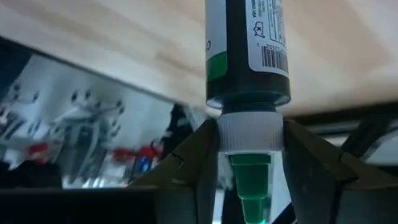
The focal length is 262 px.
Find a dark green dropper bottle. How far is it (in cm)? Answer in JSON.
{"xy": [245, 22], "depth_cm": 9.6}
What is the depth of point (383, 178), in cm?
6.3
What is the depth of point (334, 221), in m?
0.068
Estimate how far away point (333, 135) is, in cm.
35.6
